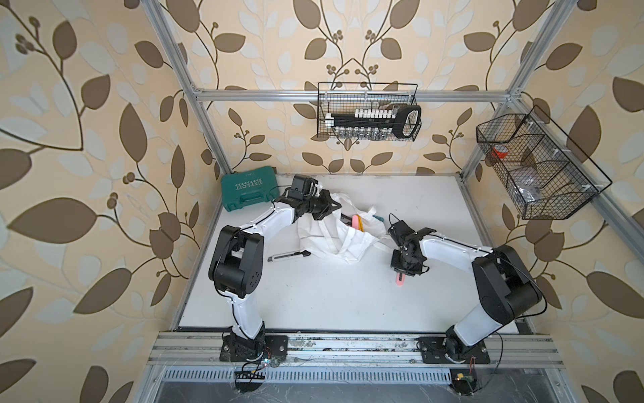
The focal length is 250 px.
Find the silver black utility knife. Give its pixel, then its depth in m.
(292, 254), 0.955 m
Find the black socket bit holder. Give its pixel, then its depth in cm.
(360, 124), 87.0 cm
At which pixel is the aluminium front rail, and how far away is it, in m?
(509, 351), 0.763 m
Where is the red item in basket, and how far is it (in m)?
(500, 150), 0.887 m
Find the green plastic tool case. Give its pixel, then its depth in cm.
(259, 185), 112.2 cm
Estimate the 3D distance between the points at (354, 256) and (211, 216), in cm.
68.1
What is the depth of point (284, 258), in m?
0.942
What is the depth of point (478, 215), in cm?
113.3
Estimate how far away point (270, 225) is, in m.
0.576
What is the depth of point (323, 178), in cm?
122.6
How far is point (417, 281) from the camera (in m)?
0.894
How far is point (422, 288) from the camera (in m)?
0.894
